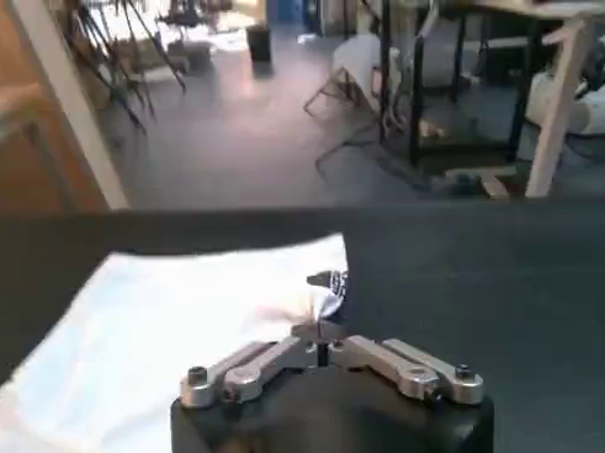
Of the point at x=109, y=432 and the point at x=152, y=314, the more distant from the viewpoint is the point at x=152, y=314.
The front-to-back separation from the point at x=567, y=406 back to the point at x=417, y=294 is 7.9 cm.
The point at x=548, y=387 has a depth from the camera of 20.9 cm.
Relative to the camera, the point at x=600, y=405 sits at a depth of 19.7 cm.
The distance from the point at x=97, y=414 to the point at x=152, y=314 is 7.9 cm.
